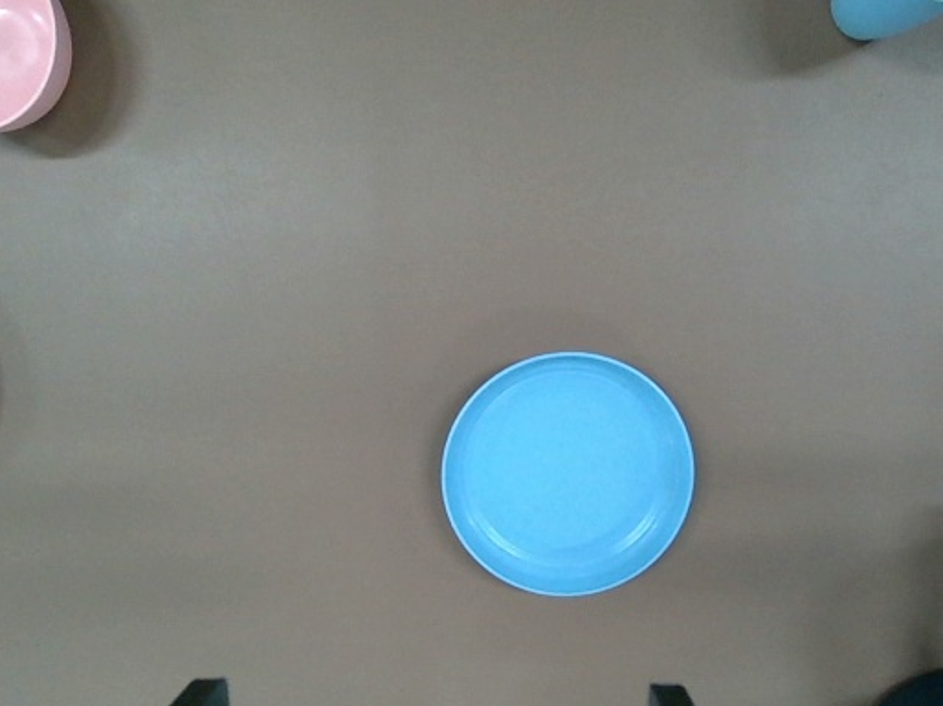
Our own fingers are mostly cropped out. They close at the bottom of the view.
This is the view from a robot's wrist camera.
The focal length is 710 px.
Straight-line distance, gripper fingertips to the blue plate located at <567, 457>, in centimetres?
about 42cm
